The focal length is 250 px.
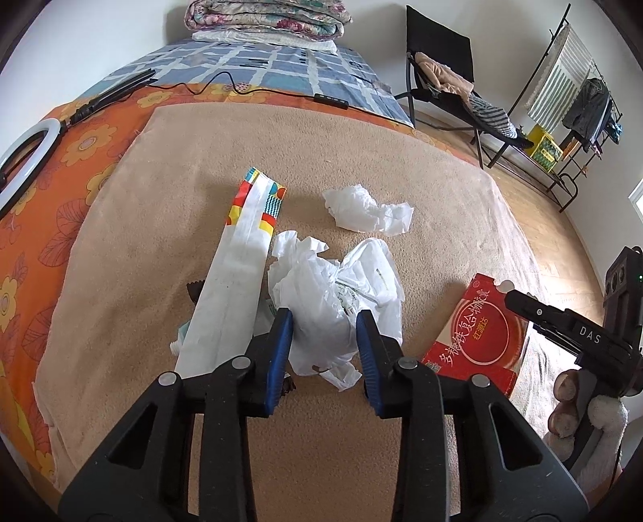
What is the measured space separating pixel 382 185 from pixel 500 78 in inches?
74.83

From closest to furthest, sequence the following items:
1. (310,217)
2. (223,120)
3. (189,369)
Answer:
1. (189,369)
2. (310,217)
3. (223,120)

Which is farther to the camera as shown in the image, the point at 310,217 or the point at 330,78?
the point at 330,78

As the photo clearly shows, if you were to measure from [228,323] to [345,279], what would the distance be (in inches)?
2.90

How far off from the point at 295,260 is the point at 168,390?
0.095 m

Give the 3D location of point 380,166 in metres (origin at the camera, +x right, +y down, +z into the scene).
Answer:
(0.077, -0.118, 0.313)

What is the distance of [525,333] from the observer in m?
0.156

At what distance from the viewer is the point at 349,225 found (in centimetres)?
22.0

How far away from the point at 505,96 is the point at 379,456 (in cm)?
216.3

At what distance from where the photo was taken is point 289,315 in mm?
111

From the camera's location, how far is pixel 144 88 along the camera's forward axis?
0.320 meters

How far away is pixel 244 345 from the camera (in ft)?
0.422

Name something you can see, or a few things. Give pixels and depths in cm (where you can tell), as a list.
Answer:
- clothes rack (538, 65)
- black chair (441, 44)
- crumpled tissue (365, 210): 20.8 cm
- tan blanket (169, 192): 19.9 cm
- orange flowered bedspread (48, 192)
- crumpled white plastic bag (337, 288)

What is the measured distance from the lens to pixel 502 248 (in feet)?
1.028

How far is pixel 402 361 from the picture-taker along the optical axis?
75 millimetres

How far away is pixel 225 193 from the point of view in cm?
21.6

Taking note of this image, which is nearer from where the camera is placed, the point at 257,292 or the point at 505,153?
the point at 257,292

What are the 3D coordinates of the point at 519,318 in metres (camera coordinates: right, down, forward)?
(0.180, 0.059, 0.169)
